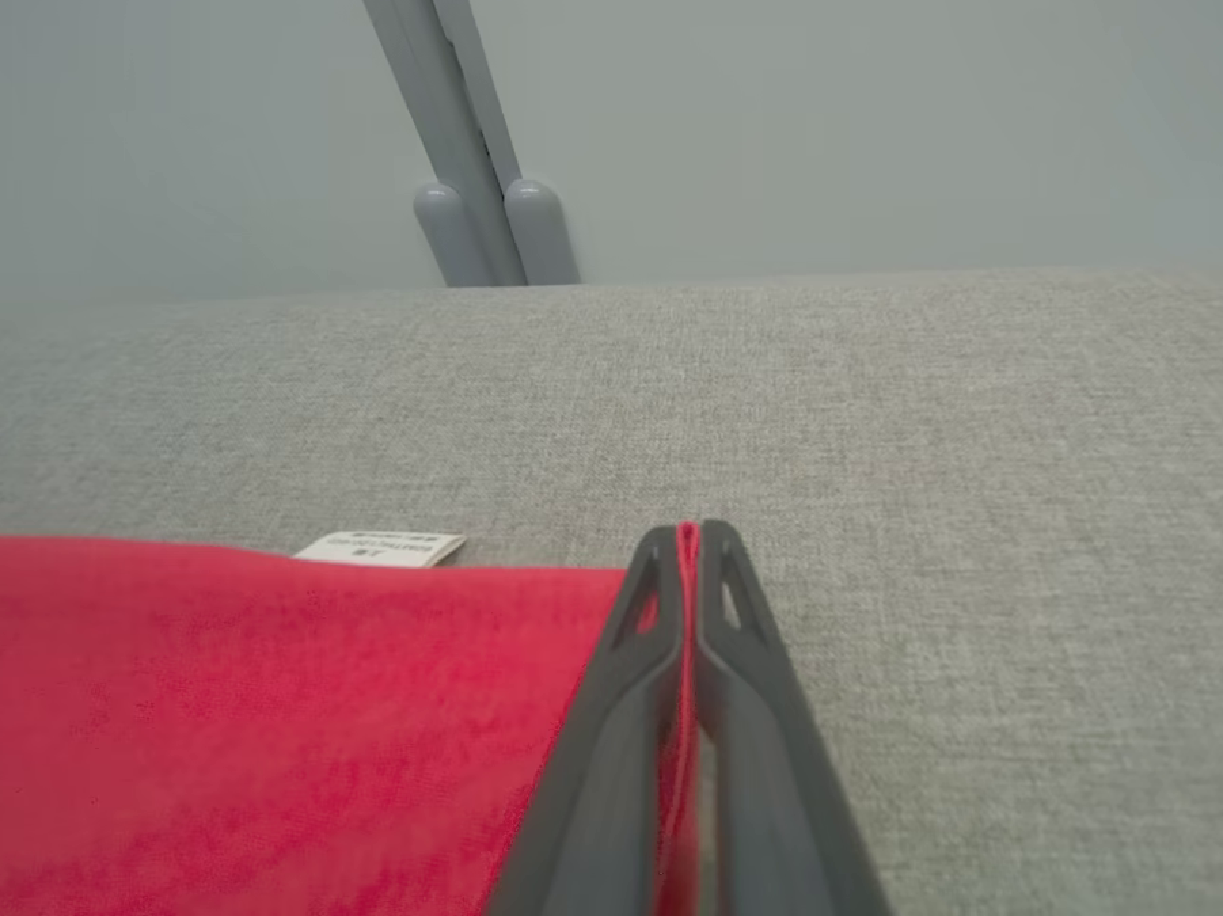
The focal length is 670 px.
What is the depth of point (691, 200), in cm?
46.9
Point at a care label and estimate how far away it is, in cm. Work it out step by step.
Pixel: (380, 550)
Opposite edges: (303, 548), (459, 548)
Apparent span = 459 - 303 = 156 px
Real span ~ 3.2 cm
Depth = focal length * real span / apparent span = 670 * 3.2 / 156 = 13.7 cm
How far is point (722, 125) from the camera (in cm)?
42.6
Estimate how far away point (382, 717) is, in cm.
10.6
